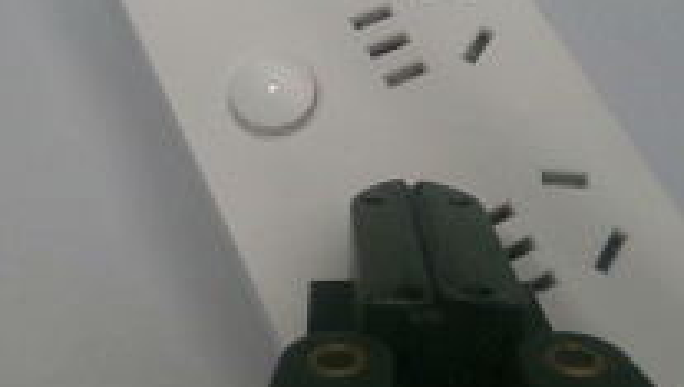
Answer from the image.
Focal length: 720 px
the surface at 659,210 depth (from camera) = 115 mm.
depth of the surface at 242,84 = 119 mm.
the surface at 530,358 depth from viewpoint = 71 mm.
